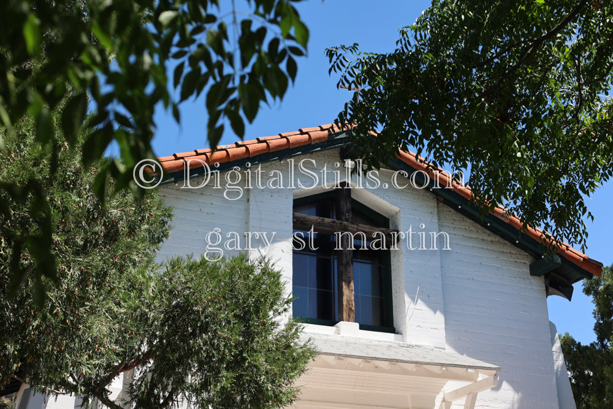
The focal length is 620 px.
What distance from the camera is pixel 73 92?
5602mm

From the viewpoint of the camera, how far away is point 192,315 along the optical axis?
5.30 m

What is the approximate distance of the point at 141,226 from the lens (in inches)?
214

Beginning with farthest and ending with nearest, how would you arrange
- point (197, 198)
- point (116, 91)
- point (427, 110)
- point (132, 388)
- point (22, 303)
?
point (197, 198), point (427, 110), point (132, 388), point (22, 303), point (116, 91)

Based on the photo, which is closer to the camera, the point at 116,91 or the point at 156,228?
the point at 116,91

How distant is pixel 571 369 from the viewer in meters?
13.3

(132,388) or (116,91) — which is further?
(132,388)

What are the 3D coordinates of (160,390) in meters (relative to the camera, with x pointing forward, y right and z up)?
(5.27, -1.25, -1.59)

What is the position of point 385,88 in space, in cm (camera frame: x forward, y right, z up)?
(641, 83, 121)

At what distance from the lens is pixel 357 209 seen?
10.3 metres

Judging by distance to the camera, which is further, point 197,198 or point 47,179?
point 197,198

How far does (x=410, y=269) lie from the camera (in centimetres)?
962

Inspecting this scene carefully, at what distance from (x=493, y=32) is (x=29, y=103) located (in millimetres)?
5106

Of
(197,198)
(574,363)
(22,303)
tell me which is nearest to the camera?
(22,303)

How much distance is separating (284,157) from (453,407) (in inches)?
176

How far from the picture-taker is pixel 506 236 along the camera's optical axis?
10.4 metres

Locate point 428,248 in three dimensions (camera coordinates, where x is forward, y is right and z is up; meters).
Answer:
(9.91, 1.96, -0.70)

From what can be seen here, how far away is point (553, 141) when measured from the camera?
21.6ft

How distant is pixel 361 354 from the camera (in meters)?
7.85

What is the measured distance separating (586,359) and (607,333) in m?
0.86

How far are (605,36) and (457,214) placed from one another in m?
4.69

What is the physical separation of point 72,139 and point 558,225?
19.7 ft

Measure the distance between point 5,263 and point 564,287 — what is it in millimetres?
9196
